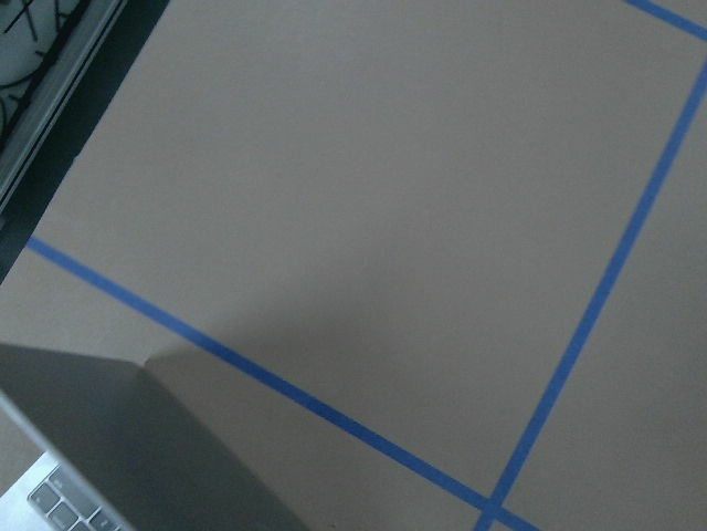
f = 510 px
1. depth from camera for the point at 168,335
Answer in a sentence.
Its depth is about 393 mm.
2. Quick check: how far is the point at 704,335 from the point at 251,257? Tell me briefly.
Roughly 344 mm.
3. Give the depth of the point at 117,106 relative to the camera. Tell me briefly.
Depth: 414 mm.
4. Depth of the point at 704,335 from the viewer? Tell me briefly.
Around 379 mm.
